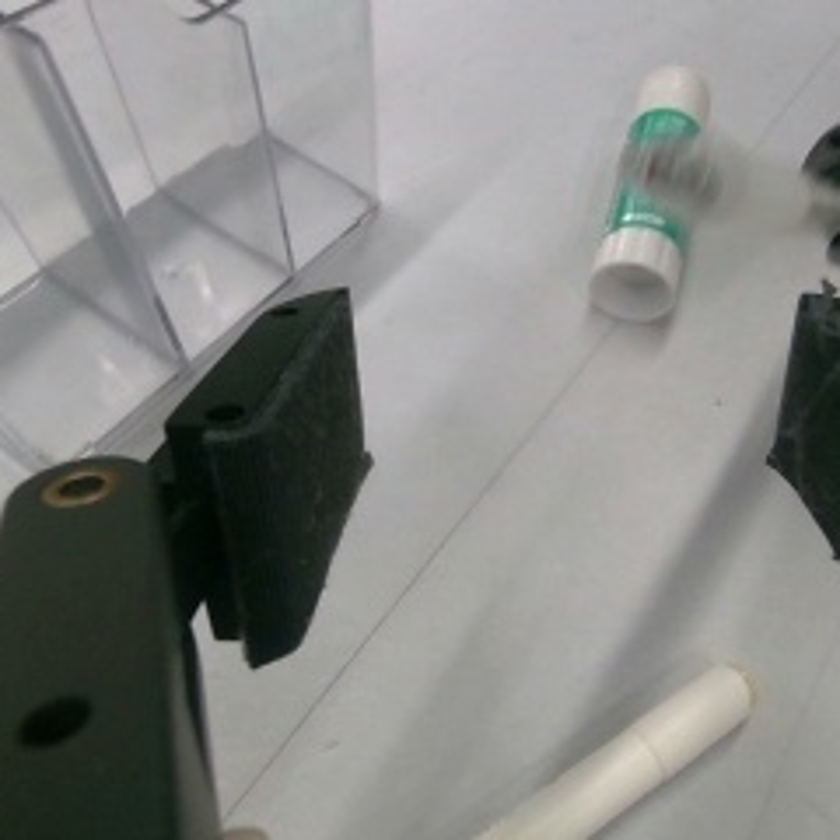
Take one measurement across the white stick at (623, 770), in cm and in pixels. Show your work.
Physical span ≈ 1.1 cm
Opposite edges: (606, 747), (641, 795)
Span in the image = √((641 − 606)² + (795 − 747)²) = 59 px
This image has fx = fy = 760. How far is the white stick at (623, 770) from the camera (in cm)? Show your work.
Distance = focal length × physical span / span in the image = 760 × 1.1 / 59 = 14.2 cm
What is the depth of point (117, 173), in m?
0.15
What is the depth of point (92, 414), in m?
0.19
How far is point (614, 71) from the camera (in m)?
0.30
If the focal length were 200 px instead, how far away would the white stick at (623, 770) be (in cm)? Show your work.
Distance = focal length × physical span / span in the image = 200 × 1.1 / 59 = 3.7 cm
